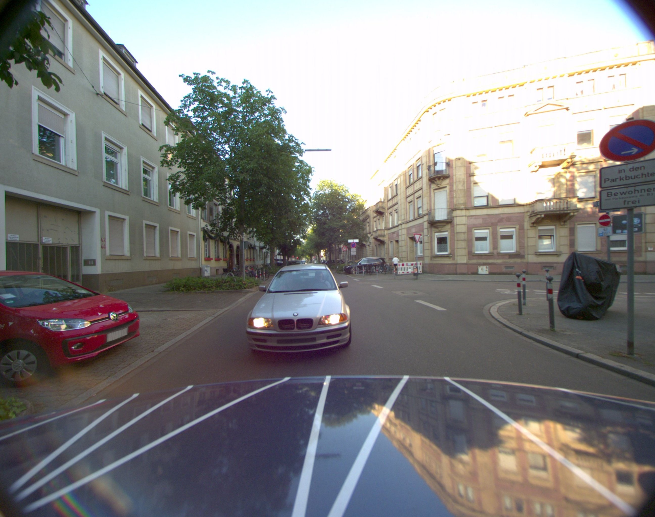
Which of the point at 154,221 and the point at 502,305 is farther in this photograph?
the point at 154,221

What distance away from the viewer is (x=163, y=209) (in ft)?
50.0

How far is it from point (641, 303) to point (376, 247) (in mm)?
27758

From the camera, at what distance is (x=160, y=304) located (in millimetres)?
8895

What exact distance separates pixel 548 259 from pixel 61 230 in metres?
27.3

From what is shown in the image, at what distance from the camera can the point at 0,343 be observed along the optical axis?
2.83 m

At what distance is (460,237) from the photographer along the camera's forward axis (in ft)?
58.2

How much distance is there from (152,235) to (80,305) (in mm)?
12384

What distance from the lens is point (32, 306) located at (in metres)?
3.64

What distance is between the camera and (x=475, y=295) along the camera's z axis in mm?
9739

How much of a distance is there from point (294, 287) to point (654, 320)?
874 centimetres

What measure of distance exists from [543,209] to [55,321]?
2222 centimetres

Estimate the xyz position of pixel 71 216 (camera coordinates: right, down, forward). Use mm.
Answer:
(-11019, -1896, 9857)

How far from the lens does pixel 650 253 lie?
14.7m

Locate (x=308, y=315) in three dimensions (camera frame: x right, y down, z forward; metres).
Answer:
(-0.31, 0.86, 3.66)

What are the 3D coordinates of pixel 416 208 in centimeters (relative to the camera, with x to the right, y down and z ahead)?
(831, -494, 2171)

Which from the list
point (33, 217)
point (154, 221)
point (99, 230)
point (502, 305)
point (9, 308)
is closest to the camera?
point (9, 308)

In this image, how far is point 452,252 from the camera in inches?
709

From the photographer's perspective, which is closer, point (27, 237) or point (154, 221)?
point (27, 237)

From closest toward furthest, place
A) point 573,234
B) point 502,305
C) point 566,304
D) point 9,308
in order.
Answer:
point 9,308, point 566,304, point 502,305, point 573,234

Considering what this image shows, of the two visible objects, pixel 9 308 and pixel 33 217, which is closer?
pixel 9 308

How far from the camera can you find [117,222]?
1164cm

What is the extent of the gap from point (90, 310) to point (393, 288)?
11356mm
